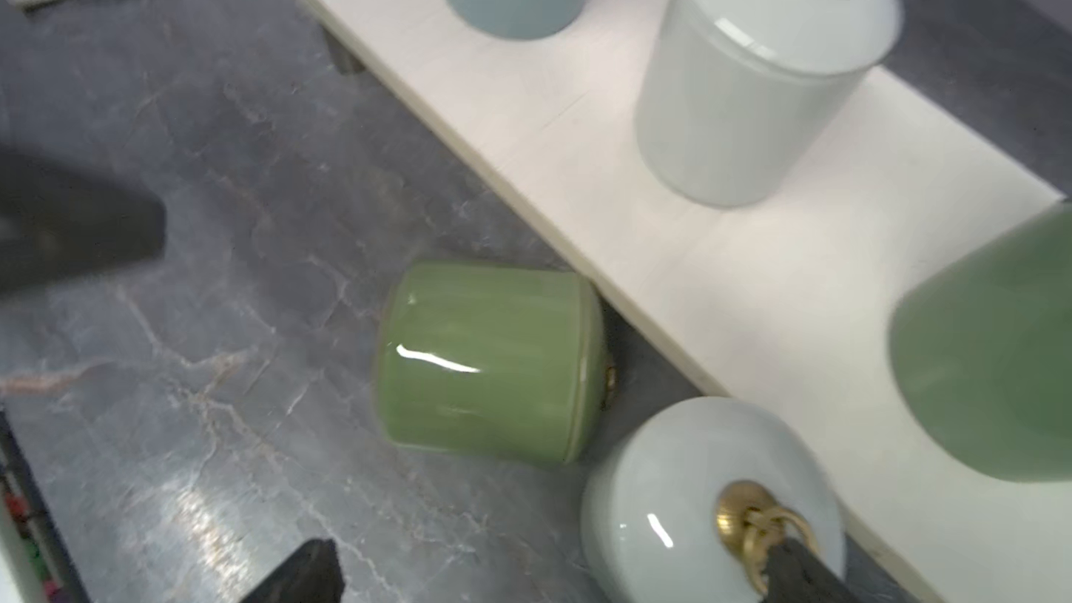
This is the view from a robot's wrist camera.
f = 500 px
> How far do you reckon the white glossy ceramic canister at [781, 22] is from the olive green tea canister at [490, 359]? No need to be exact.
13 centimeters
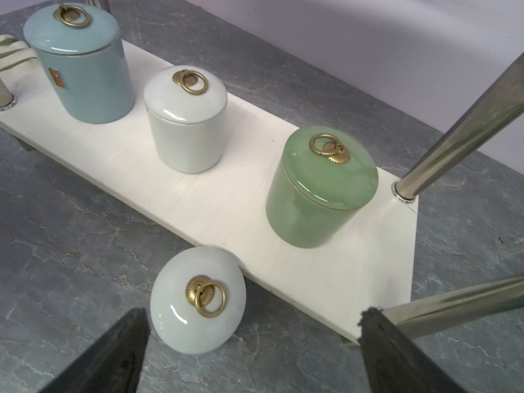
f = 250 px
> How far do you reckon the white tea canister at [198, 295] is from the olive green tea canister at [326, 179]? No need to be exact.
13 centimeters
